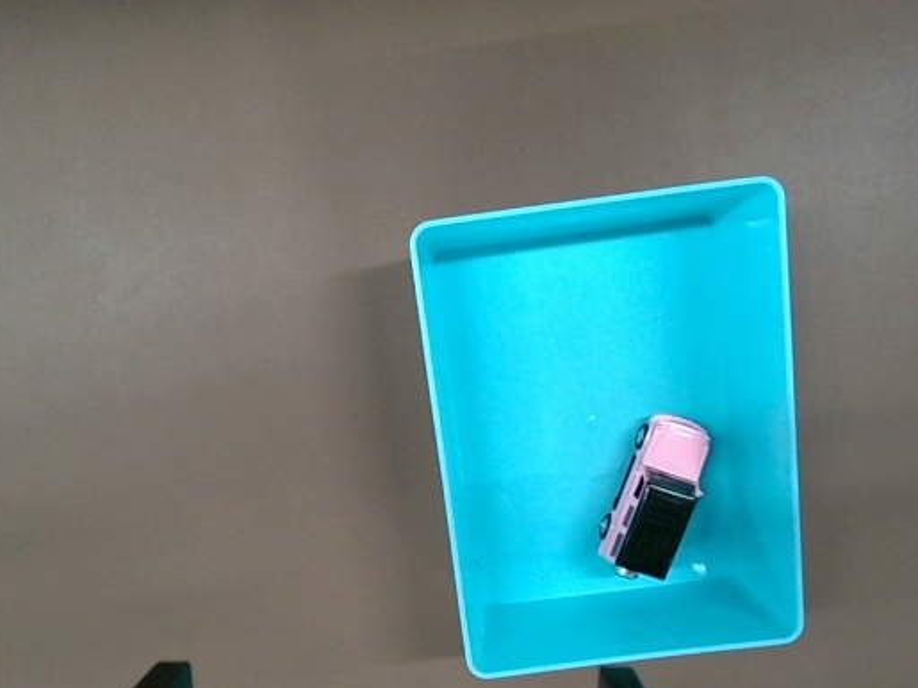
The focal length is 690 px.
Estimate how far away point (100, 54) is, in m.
0.520
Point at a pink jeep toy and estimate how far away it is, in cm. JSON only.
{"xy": [644, 526], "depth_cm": 50.8}
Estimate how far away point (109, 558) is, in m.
0.580
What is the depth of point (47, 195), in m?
0.537
